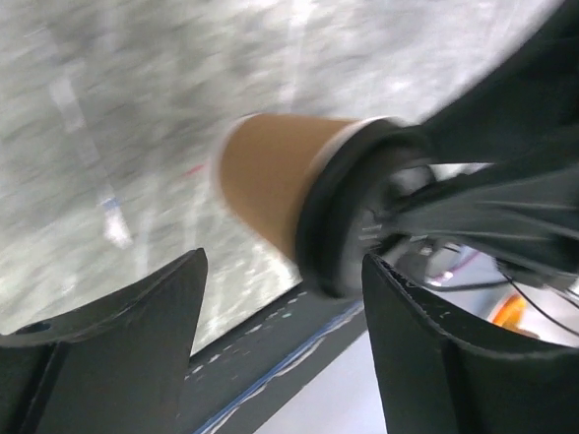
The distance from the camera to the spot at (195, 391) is twenty-eight centimetres.
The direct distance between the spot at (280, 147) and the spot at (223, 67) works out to six centimetres.
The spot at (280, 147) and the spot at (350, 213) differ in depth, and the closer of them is the spot at (350, 213).
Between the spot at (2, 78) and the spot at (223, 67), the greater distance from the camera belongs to the spot at (223, 67).
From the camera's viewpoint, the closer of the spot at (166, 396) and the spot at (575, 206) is the spot at (166, 396).
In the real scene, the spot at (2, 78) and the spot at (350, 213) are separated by fourteen centimetres, point to point.
